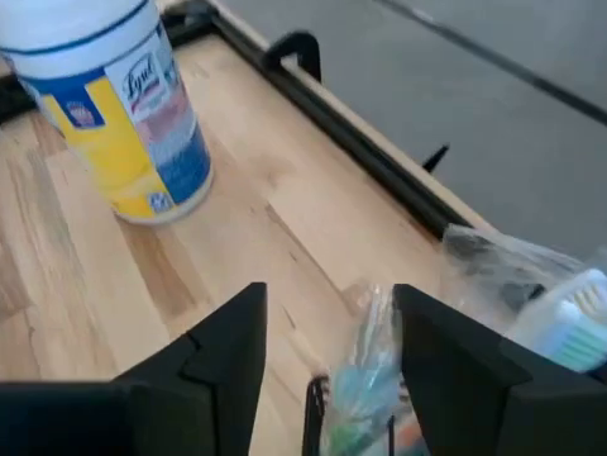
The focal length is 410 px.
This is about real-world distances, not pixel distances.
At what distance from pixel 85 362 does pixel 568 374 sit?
336mm

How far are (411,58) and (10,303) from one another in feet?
6.559

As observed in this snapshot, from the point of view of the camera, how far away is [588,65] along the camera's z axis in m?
1.826

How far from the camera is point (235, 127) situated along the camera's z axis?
0.457 m

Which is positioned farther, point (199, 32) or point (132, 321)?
point (199, 32)

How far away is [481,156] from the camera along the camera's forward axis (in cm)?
156.8

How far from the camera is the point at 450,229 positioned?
0.332 metres

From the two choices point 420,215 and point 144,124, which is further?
point 420,215

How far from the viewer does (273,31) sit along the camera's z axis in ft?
7.334

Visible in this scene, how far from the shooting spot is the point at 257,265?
35.1 cm

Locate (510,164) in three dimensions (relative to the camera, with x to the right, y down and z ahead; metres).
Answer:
(0.761, -0.236, 1.533)

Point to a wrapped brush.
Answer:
(368, 367)

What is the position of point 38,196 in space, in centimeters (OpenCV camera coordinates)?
(-27.9, -3.3, 42.1)

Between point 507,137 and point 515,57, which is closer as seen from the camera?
point 507,137

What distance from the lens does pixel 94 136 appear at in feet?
0.958

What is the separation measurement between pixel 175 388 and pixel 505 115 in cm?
189.2

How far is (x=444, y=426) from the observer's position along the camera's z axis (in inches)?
3.03

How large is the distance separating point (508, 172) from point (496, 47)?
2.680 ft
